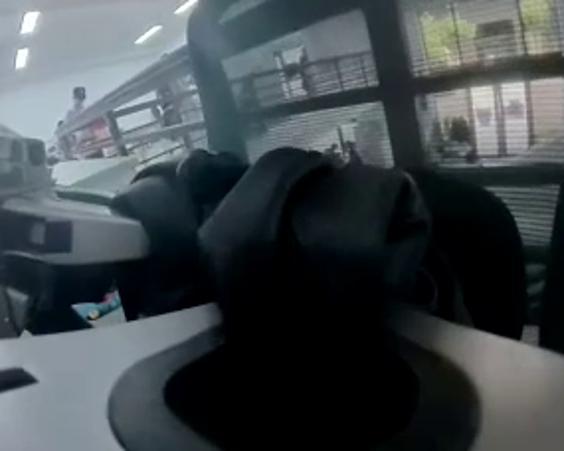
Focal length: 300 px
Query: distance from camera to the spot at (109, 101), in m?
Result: 1.24 m
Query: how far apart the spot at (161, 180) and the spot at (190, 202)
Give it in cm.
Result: 2 cm
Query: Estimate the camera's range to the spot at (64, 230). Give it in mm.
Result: 146 mm
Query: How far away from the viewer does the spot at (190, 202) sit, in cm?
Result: 18 cm
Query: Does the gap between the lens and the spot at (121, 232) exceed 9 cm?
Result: yep
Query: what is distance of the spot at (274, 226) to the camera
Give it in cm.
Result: 10 cm
